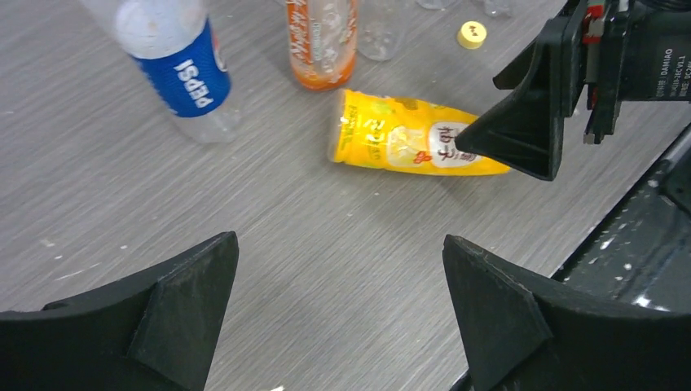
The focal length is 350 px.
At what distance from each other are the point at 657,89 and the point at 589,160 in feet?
0.648

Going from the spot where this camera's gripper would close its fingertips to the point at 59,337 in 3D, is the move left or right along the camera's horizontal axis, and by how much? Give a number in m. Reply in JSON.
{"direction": "left", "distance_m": 0.043}

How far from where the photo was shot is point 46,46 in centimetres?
37.1

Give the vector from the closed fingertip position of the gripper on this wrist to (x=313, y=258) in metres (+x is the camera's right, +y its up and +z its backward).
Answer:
(-0.027, -0.040, -0.179)

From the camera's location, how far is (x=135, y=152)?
0.345 m

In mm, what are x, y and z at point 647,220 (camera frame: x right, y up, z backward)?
(314, -25, -362)

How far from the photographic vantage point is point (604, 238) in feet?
1.161

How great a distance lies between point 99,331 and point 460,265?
0.352ft

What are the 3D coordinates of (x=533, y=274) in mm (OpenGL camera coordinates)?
(53, -22, -98)

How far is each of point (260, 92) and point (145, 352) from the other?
1.084 ft

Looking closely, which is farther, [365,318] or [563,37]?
[365,318]

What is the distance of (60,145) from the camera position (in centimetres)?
34.2

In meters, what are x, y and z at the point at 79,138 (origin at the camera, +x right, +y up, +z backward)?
(-0.263, 0.057, -0.345)

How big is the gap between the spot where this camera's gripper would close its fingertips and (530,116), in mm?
160

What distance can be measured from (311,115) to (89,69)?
0.239 meters

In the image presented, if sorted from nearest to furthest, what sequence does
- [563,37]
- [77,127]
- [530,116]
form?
1. [563,37]
2. [530,116]
3. [77,127]

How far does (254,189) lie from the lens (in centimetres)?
34.3

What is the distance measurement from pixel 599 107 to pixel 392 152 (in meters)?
0.148

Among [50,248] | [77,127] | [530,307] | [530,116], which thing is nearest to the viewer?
[530,307]

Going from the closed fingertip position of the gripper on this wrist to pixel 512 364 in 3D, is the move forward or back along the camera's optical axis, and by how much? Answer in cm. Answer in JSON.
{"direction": "back", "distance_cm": 6.1}

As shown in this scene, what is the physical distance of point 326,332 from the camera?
311 millimetres

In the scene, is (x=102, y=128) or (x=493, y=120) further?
(x=102, y=128)

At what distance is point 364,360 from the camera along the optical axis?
0.307 metres

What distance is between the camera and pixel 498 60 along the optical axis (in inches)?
16.00

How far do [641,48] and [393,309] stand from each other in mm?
255

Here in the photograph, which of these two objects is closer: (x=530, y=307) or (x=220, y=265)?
(x=530, y=307)

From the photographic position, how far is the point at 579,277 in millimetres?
341
